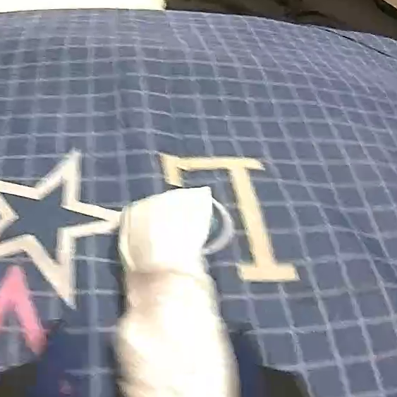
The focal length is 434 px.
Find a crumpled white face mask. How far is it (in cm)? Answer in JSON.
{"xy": [171, 307], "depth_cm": 10.4}
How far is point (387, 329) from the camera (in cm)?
11.3
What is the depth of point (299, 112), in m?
0.18
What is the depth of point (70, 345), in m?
0.11
